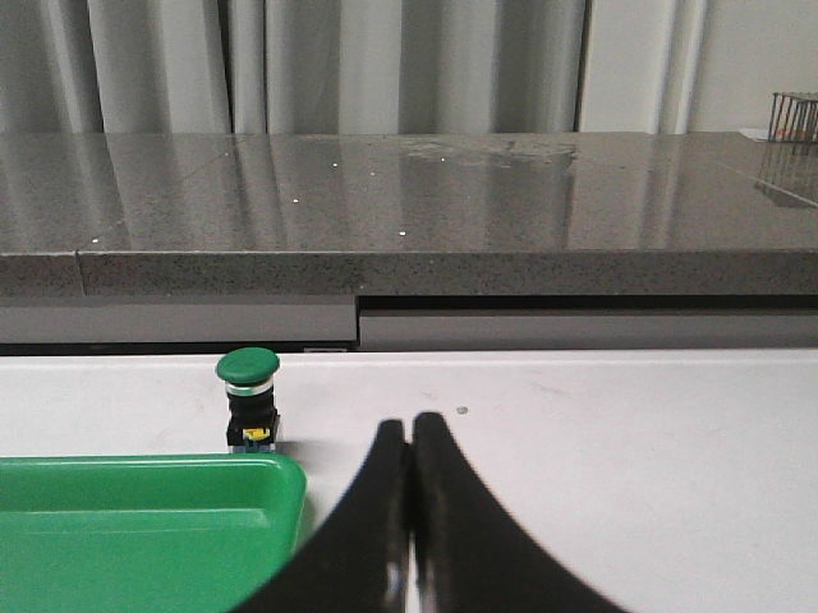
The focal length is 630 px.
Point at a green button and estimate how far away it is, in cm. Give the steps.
Position in the image: (251, 364)
Endpoints: (216, 366), (279, 366)
Apparent size = 279 − 216 = 63 px
Physical size ≈ 3.8 cm
Distance = focal length × physical size ÷ apparent size = 630 × 3.8 ÷ 63 = 38.0 cm
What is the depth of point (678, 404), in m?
0.49
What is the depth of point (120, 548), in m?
0.36
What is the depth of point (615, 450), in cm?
44.3
